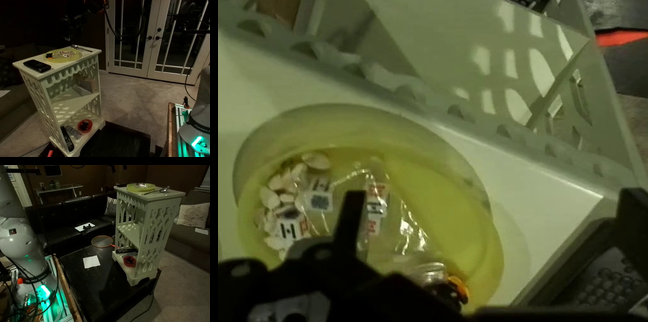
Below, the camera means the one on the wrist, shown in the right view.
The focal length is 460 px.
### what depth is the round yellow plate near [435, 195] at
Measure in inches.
11.9 in

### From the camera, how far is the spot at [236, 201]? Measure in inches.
12.8 in

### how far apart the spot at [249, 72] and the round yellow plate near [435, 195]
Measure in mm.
136 mm

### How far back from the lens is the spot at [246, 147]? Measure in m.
0.296 m

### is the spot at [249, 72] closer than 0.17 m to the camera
No

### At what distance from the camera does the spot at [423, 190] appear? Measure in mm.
300 mm

